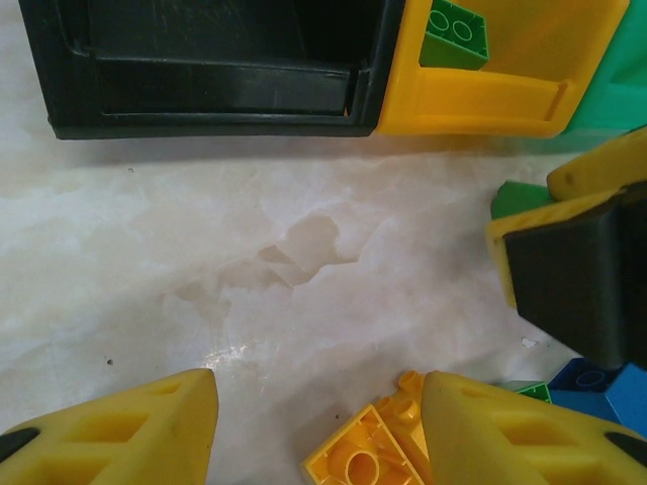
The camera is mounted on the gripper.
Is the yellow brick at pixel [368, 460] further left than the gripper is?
nope
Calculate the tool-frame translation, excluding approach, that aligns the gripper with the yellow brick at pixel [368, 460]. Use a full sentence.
The sideways and vertical offset from the gripper's axis to the yellow brick at pixel [368, 460] is 17 mm right and 57 mm down.
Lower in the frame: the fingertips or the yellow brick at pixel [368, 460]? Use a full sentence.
In the frame, the yellow brick at pixel [368, 460] appears lower than the fingertips.
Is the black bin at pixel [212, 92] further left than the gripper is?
yep
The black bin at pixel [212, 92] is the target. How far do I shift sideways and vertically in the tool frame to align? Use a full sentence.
Aligning the claw with the black bin at pixel [212, 92] in the gripper's frame takes 38 mm left and 59 mm up.
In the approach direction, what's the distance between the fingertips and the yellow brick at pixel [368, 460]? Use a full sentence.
The along-axis distance from the fingertips to the yellow brick at pixel [368, 460] works out to 23 mm.
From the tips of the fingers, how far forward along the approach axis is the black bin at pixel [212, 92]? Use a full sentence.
Only counting the approach direction, the black bin at pixel [212, 92] is forward of the fingertip plane by 81 mm.
